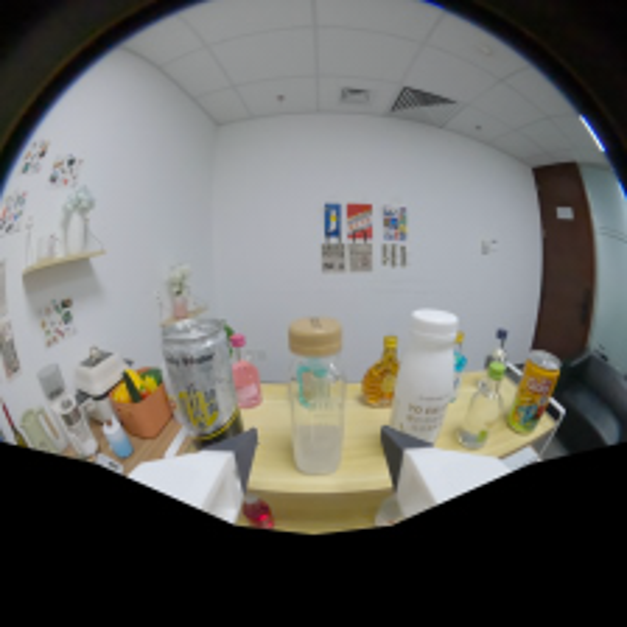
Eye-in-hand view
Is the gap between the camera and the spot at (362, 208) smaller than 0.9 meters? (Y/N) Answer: N
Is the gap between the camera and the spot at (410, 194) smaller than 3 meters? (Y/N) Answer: Y
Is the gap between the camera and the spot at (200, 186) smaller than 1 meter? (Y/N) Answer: N
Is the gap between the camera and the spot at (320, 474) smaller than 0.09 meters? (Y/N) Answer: N
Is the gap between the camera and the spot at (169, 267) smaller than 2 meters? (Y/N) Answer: Y
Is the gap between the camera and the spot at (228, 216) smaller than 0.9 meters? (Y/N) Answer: N
